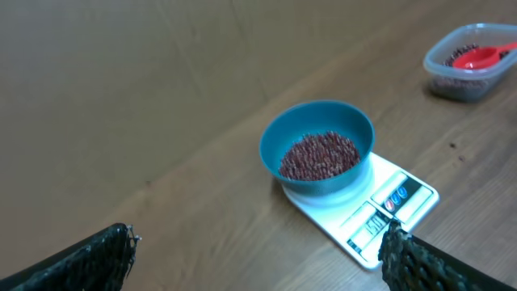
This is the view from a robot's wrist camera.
- sideways offset of the scale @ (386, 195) from fingertips (mm): 184 right
- lateral correction for the blue bowl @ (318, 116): right
- forward gap from fingertips along the approach axis to the scale (mm): 239
